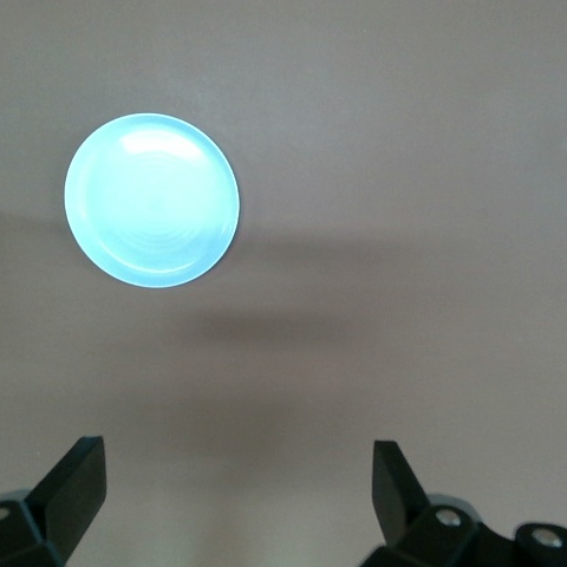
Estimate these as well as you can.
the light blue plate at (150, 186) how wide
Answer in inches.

7.4

